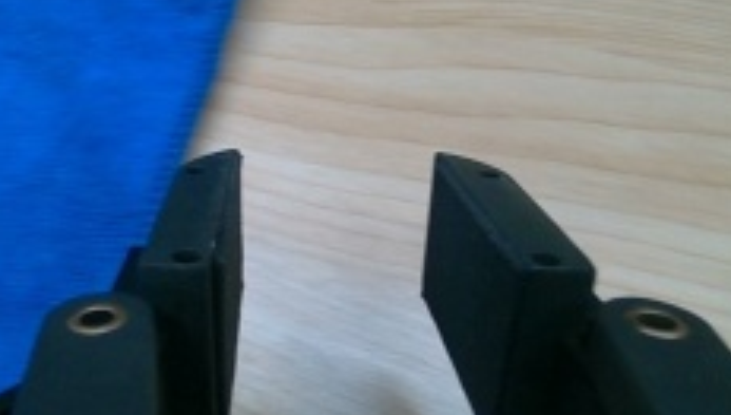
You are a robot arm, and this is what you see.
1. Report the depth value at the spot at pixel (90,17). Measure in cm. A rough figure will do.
Around 17 cm.
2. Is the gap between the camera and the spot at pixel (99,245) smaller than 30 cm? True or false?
True
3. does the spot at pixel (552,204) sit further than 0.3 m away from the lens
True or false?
False
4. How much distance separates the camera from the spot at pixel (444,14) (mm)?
Maybe 190 mm.
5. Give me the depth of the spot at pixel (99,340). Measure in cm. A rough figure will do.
The camera is 6 cm from the spot at pixel (99,340).
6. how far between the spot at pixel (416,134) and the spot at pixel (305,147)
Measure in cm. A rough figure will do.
That's roughly 3 cm.
